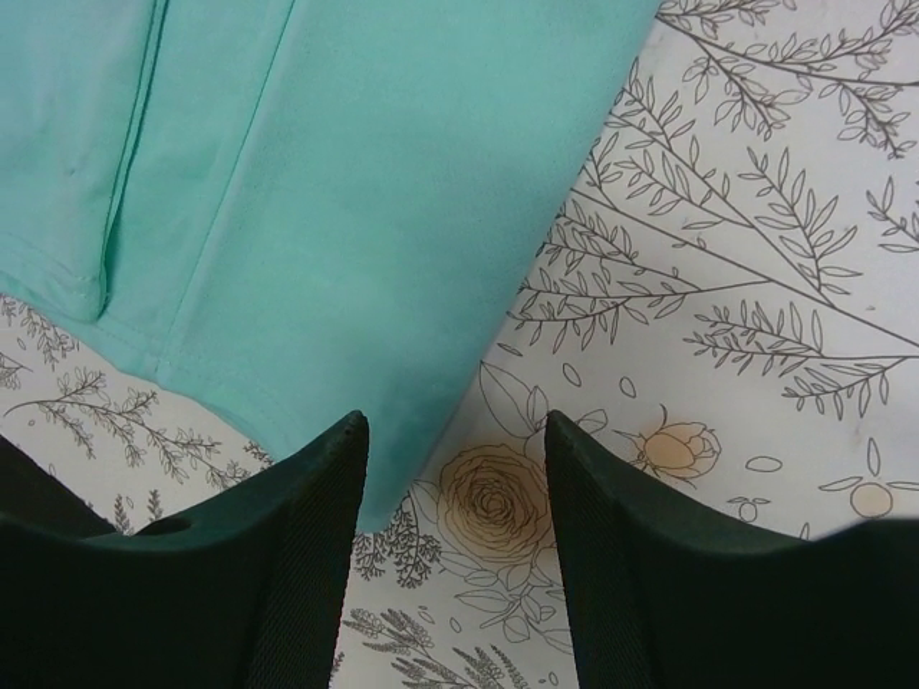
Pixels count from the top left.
(1) In this picture, the teal fabric near [352, 172] is left of the gripper or right?
[1] right
[2] left
Solution: 2
(2) How far should I advance the hand so its fingertips are level with the teal fabric near [352, 172]?
[1] 10.9 centimetres
[2] 28.1 centimetres
[3] 6.8 centimetres
[4] 17.5 centimetres
Solution: 3
